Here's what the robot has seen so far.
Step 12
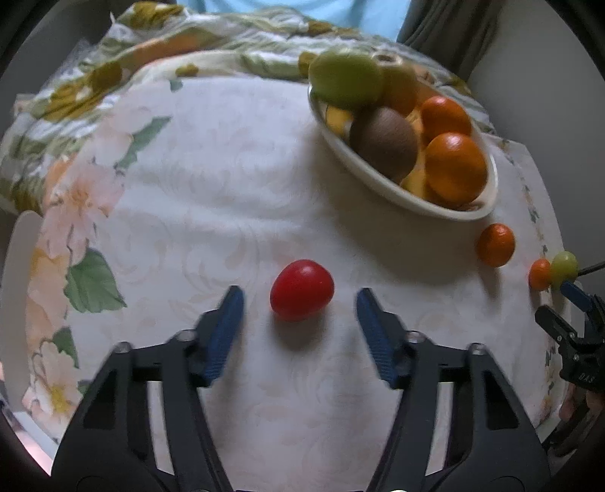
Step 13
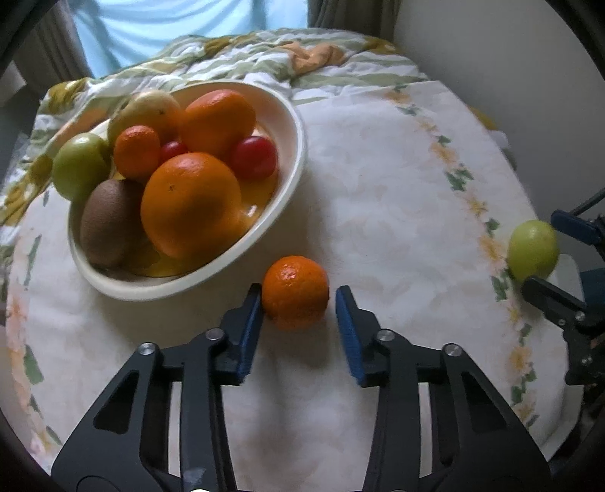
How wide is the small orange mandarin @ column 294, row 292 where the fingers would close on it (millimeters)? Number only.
31
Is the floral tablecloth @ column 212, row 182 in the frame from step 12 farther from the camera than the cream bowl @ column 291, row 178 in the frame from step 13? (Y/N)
Y
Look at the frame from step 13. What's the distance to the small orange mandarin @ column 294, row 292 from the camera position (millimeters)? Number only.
99
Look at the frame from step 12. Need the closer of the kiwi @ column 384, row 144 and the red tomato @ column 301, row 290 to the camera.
red tomato
